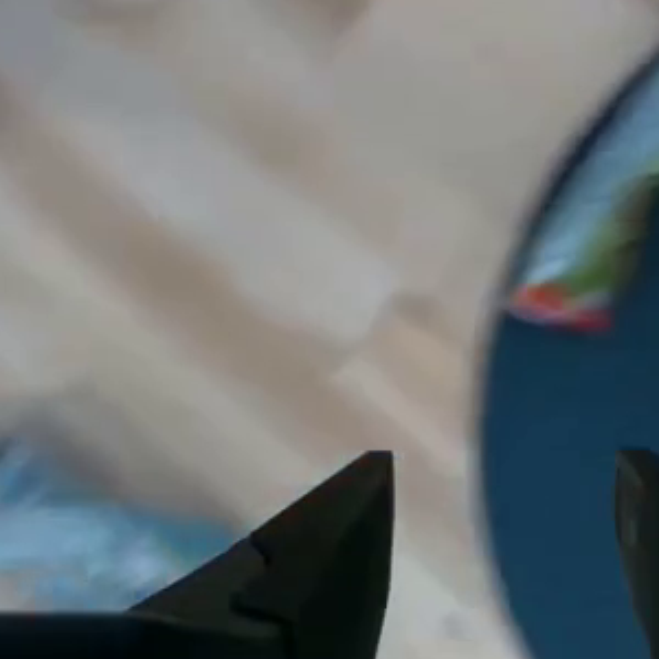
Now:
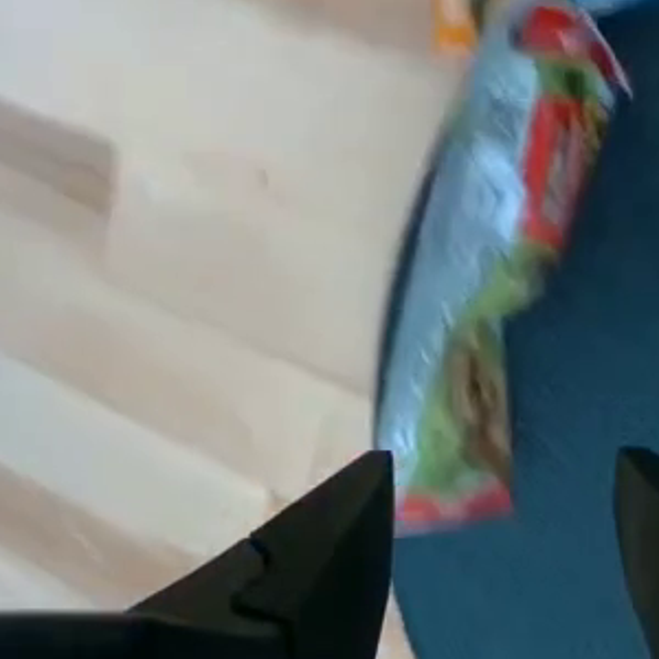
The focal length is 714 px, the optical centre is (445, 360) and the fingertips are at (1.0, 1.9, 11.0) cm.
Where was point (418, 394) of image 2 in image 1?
[590, 210]
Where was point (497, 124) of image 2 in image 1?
out of view
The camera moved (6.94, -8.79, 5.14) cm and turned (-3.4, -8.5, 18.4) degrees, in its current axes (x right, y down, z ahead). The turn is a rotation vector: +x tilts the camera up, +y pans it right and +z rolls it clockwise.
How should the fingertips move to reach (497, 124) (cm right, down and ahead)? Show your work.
Match in image 1: out of view, so can't triangulate
Depth ≈ 15.4 cm
Right of the camera = (x - centre x) · depth / focal length = (497 - 445) · 15.4 / 714 = 1.1 cm
Down from the camera = (y - centre y) · depth / focal length = (124 - 360) · 15.4 / 714 = -5.1 cm
From the fingertips = (right, down, depth) - fingertips = (1.1, -5.1, 15.4) - (1.0, 1.9, 11.0) = (0.1, -7.0, 4.4) cm
Between the fingers? no
